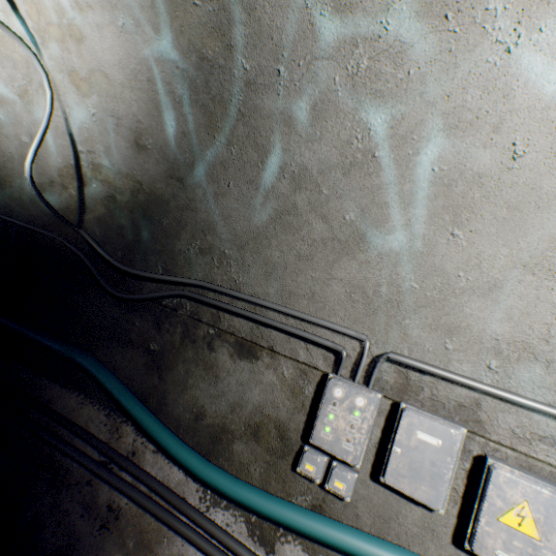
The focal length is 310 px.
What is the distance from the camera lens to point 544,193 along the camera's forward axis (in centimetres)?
125

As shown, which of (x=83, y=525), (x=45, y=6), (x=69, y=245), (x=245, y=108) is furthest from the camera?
(x=69, y=245)

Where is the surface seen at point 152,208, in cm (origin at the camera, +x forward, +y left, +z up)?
(239, 96, 53)

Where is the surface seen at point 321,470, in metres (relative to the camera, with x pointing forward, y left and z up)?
(1.69, -0.24, -1.06)

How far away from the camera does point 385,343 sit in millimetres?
1726

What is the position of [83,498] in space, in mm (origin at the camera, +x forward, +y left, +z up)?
(2246, 1426, -1620)

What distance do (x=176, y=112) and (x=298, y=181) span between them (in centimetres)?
95

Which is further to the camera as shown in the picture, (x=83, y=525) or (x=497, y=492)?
(x=83, y=525)

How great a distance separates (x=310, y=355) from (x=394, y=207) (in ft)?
3.27

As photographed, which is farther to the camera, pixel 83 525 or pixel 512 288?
pixel 83 525

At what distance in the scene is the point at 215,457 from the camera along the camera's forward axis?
2.02m

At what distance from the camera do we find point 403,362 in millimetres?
1611

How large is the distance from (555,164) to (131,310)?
2712 mm

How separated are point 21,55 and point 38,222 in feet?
4.13

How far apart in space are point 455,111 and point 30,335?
3.26 m

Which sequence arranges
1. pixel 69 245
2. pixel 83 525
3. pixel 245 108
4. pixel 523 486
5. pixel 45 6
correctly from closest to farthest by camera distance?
1. pixel 523 486
2. pixel 245 108
3. pixel 45 6
4. pixel 83 525
5. pixel 69 245

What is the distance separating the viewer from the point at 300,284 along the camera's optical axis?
195 centimetres

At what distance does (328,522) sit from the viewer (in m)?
1.56

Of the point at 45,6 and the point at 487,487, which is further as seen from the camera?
the point at 45,6

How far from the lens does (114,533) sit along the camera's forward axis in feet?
6.90

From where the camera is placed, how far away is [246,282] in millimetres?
2141

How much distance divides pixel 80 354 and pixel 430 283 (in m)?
2.56

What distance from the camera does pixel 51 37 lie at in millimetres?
2062
